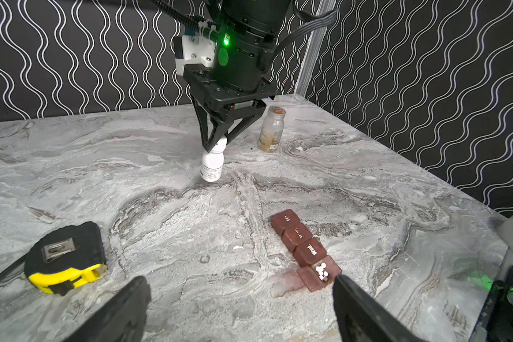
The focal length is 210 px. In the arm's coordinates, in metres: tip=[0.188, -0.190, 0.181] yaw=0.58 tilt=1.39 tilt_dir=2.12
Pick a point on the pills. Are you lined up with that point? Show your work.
Pills: pixel (321, 271)
Spot straight below the gripper: below the picture
Error right in the picture: about 0.137 m
Error up in the picture: about 0.098 m
Picture right, in the arm's axes = (cos(yaw), sin(yaw)) = (cos(0.58), sin(0.58)) = (0.836, 0.548)
Picture up, in the arm's axes = (-sin(yaw), cos(yaw)) = (-0.548, 0.836)
Move = error right * picture right + error up * picture up = 0.137 * (0.836, 0.548) + 0.098 * (-0.548, 0.836) = (0.061, 0.157) m
Goal = tip + move = (0.188, -0.190) + (0.061, 0.157) = (0.249, -0.033) m
Distance to move = sqrt(0.061^2 + 0.157^2) = 0.168 m
Lined up (within 0.02 m)? 0.168 >= 0.02, so no
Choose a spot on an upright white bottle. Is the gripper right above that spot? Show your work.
Upright white bottle: pixel (211, 165)
Spot straight below the gripper: below the picture
Error right in the picture: about -0.027 m
Error up in the picture: about 0.212 m
Picture right, in the arm's axes = (cos(yaw), sin(yaw)) = (cos(0.58), sin(0.58)) = (0.836, 0.548)
Picture up, in the arm's axes = (-sin(yaw), cos(yaw)) = (-0.548, 0.836)
Move = error right * picture right + error up * picture up = -0.027 * (0.836, 0.548) + 0.212 * (-0.548, 0.836) = (-0.139, 0.162) m
Goal = tip + move = (0.188, -0.190) + (-0.139, 0.162) = (0.049, -0.028) m
Distance to move = sqrt((-0.139)^2 + 0.162^2) = 0.213 m
Lined up (within 0.02 m)? 0.213 >= 0.02, so no
